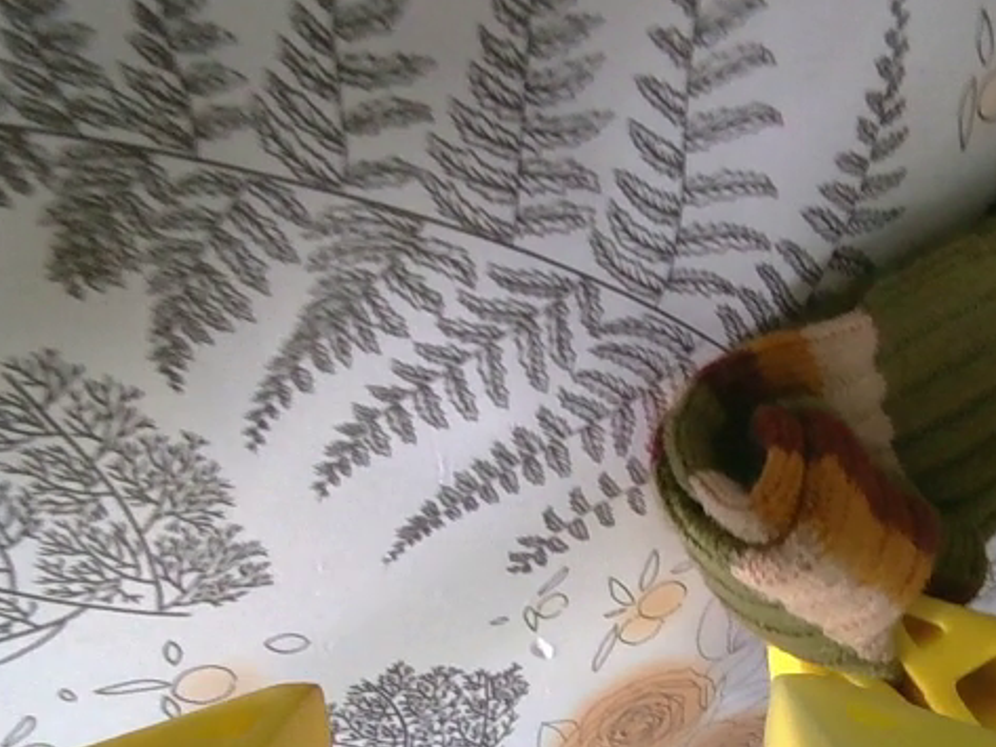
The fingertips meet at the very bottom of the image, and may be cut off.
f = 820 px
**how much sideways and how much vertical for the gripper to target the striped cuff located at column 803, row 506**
right 3.1 centimeters, up 1.8 centimeters

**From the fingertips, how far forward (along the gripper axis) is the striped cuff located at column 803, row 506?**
roughly 1.7 centimeters

